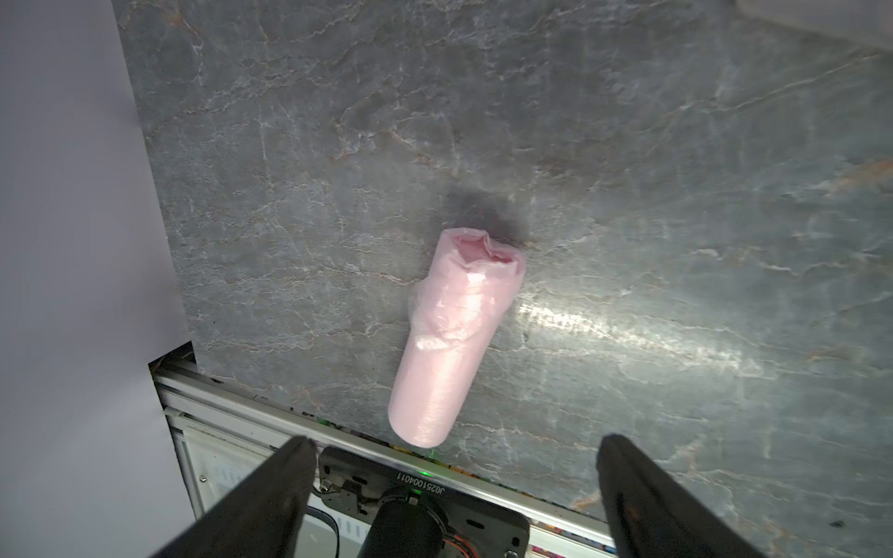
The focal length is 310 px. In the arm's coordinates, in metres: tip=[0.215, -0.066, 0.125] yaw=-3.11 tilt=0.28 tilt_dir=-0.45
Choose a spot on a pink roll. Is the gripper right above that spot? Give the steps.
Pink roll: at (469, 287)
Spot straight below the gripper: (484, 327)
Gap right in the picture ≈ -0.007 m
Gap up in the picture ≈ 0.023 m
Picture right, in the arm's axes = (cos(yaw), sin(yaw)) = (cos(-3.11), sin(-3.11)) = (-1.000, -0.032)
Picture up, in the arm's axes = (-sin(yaw), cos(yaw)) = (0.032, -1.000)
Move = gap right × picture right + gap up × picture up = -0.007 × (-1.000, -0.032) + 0.023 × (0.032, -1.000) = (0.008, -0.023) m
Goal = tip + move = (0.215, -0.066) + (0.008, -0.023) = (0.223, -0.089) m
Distance to move = √(0.008² + (-0.023)²) = 0.024 m
Lined up (within 0.02 m)? 0.024 ≥ 0.02, so no
